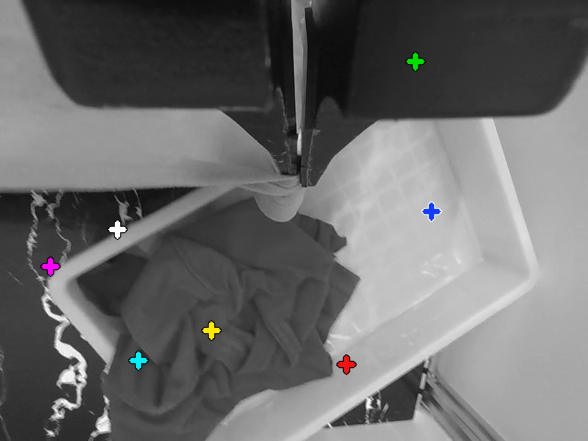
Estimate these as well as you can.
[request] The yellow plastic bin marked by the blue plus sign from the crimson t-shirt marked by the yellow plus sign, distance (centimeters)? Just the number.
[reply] 25.0
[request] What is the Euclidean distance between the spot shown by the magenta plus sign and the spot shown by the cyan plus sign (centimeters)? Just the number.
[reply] 12.4
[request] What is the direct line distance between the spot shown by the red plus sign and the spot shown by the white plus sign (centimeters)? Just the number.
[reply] 25.6
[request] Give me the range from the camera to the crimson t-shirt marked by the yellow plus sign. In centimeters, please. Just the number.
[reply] 27.2
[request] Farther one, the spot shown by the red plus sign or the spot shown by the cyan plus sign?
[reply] spot shown by the red plus sign
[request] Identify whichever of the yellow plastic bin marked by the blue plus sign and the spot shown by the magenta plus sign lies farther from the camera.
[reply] yellow plastic bin marked by the blue plus sign
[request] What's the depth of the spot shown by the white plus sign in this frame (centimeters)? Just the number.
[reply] 30.8
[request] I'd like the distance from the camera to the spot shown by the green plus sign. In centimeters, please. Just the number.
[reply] 3.1
